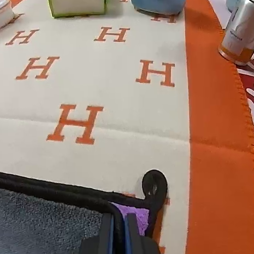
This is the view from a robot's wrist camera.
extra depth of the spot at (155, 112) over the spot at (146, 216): 7.5 cm
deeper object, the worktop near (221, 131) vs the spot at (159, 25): the spot at (159, 25)
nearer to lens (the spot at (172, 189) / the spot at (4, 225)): the spot at (4, 225)
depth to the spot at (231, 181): 17.4 cm
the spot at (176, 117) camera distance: 21.3 cm
